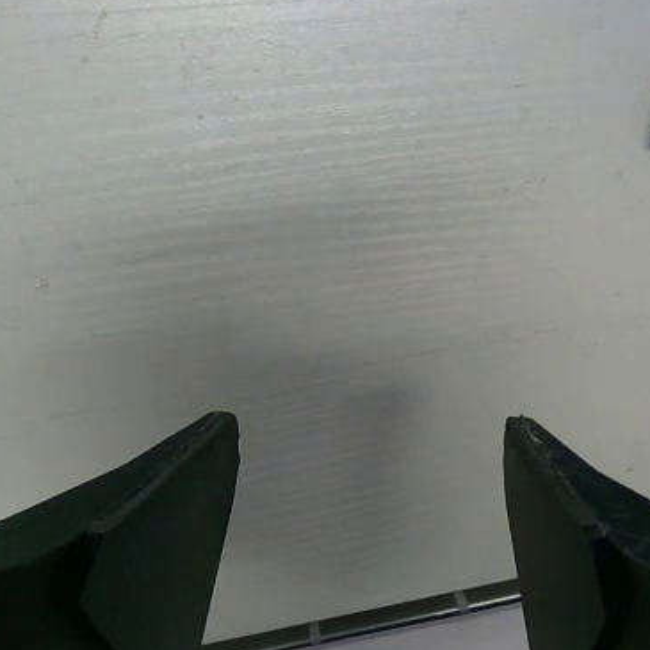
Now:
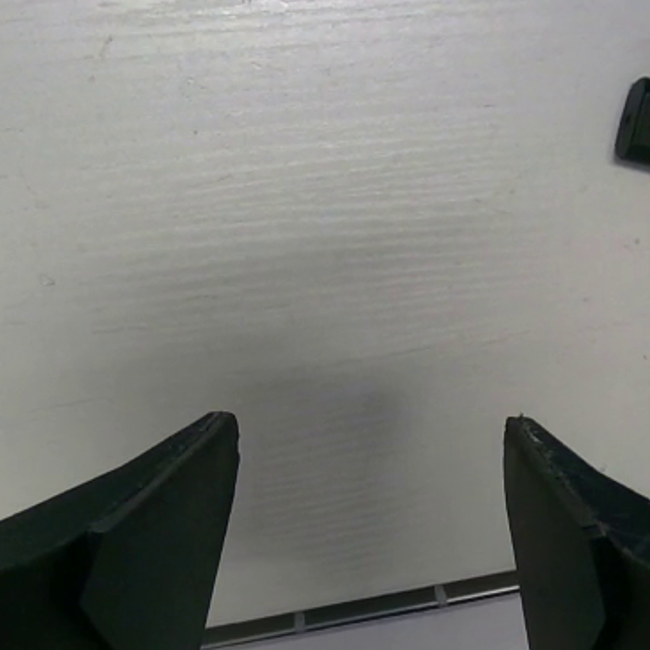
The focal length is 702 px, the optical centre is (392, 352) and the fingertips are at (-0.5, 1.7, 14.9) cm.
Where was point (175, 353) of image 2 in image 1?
[178, 357]
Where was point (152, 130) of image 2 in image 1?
[152, 116]
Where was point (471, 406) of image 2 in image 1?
[491, 408]
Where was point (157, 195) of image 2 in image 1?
[159, 186]
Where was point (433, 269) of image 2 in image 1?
[457, 264]
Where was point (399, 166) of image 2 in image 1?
[422, 153]
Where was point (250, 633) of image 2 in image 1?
[258, 646]
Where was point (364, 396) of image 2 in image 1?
[378, 398]
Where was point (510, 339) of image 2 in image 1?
[536, 337]
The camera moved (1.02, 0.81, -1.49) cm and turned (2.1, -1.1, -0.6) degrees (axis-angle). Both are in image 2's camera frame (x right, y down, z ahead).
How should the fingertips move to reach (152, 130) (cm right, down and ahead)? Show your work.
Same point in image 1: (152, 116)
Lens distortion: small
With the camera's turn undone = (152, 116) rotated by (-2.1, 1.1, 0.6) degrees = (172, 143)
Disparity in x = 172 - 152 = 20 px
Pixels from centre = 172 - 392 = -220 px
Depth = (focal length * move right - pixels from centre * move ahead) / disparity = (702 * 1.02 - (-220) * (-1.49)) / 20 = (716.04 - 327.8) / 20 = 388.24 / 20 = 19.4 cm
Right of the camera = (x - centre x) * depth / focal length = (152 - 392) * 19.4 / 702 = -6.6 cm
Down from the camera = (y - centre y) * depth / focal length = (130 - 352) * 19.4 / 702 = -6.1 cm
Offset = (right, down, depth) - fingertips = (-6.6, -6.1, 19.4) - (-0.5, 1.7, 14.9) = (-6.1, -7.8, 4.5) cm
Would the fingertips close on that exact spot? no
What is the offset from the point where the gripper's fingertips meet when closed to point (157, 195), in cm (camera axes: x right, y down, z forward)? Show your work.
Same point in image 1: (159, 186)
Lens distortion: small
With the camera's turn undone = (159, 186) rotated by (-2.1, 1.1, 0.6) degrees = (177, 212)
Disparity in x = 177 - 157 = 20 px
Pixels from centre = 177 - 392 = -215 px
Depth = (focal length * move right - pixels from centre * move ahead) / disparity = (702 * 1.02 - (-215) * (-1.49)) / 20 = (716.04 - 320.35) / 20 = 395.69 / 20 = 19.8 cm
Right of the camera = (x - centre x) * depth / focal length = (157 - 392) * 19.8 / 702 = -6.6 cm
Down from the camera = (y - centre y) * depth / focal length = (195 - 352) * 19.8 / 702 = -4.4 cm
Offset = (right, down, depth) - fingertips = (-6.6, -4.4, 19.8) - (-0.5, 1.7, 14.9) = (-6.1, -6.1, 4.9) cm
Would the fingertips close on that exact spot? no
